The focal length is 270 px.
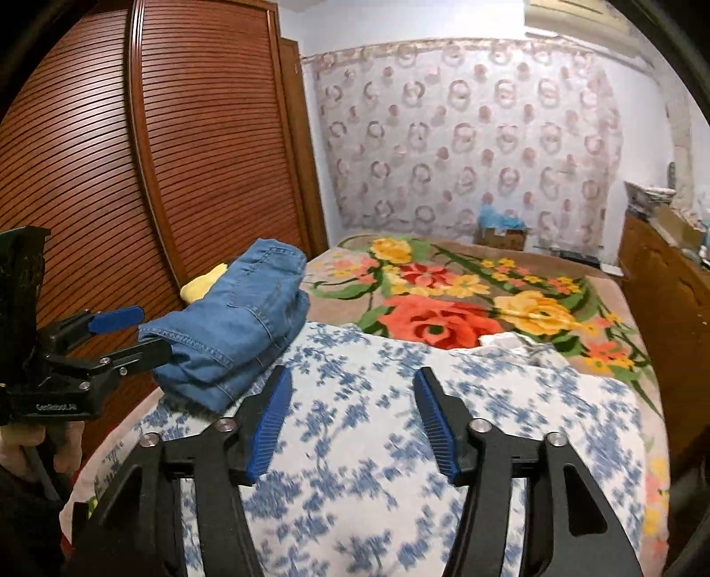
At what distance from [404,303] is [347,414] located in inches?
25.02

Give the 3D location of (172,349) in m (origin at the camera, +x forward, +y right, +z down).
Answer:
(0.277, -0.209, 0.051)

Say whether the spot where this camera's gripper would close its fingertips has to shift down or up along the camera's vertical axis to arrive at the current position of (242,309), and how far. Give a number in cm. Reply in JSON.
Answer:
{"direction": "up", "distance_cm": 3.3}

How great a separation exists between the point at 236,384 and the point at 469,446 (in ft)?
1.017

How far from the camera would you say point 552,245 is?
4.986 feet

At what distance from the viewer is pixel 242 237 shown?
97.8 cm

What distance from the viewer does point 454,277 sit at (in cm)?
102.9

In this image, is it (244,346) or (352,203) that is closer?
(244,346)

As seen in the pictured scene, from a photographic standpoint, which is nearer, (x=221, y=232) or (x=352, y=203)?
(x=221, y=232)

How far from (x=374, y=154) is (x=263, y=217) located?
1.175 meters

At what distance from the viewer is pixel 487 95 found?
4.067ft

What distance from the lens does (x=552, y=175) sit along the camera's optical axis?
1.305 m

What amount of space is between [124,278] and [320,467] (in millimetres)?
755

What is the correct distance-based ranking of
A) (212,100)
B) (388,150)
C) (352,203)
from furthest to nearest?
(352,203) → (388,150) → (212,100)

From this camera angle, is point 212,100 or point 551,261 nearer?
point 212,100

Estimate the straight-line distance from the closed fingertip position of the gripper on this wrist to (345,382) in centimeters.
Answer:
21.5

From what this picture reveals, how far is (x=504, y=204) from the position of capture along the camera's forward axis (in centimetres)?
158.6

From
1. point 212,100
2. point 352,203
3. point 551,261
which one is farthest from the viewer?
point 352,203

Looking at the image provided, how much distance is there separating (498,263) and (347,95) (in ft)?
5.236

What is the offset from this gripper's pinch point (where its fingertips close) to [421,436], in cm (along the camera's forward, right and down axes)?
(13.3, 7.1, 9.8)

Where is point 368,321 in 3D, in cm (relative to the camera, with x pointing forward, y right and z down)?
(82.6, 5.1, 4.3)

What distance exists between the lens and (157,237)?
683 millimetres

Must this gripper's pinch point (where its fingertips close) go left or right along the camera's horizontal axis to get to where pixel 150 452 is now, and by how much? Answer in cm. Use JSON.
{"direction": "left", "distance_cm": 6.3}

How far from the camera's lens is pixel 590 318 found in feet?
2.318

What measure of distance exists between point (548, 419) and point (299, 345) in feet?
1.138

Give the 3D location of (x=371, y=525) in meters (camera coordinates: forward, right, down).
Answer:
(0.189, 0.017, 0.191)

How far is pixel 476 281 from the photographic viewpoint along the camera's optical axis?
38.96 inches
